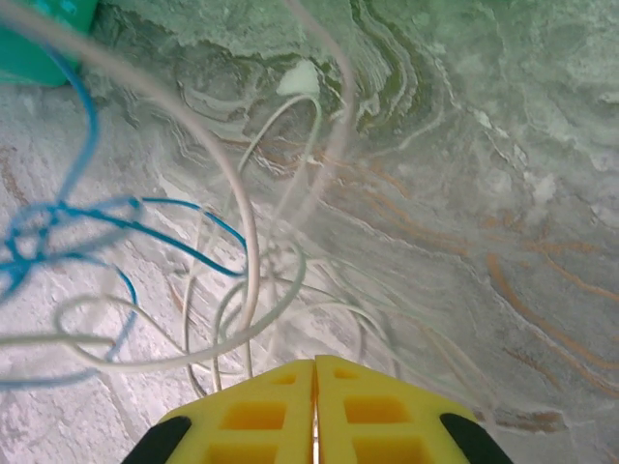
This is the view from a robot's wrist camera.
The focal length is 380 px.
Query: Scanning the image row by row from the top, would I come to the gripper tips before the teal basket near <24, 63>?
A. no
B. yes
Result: A
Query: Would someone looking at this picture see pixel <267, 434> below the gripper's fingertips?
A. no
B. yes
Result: B
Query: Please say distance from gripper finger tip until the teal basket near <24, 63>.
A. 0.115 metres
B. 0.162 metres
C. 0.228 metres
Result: C
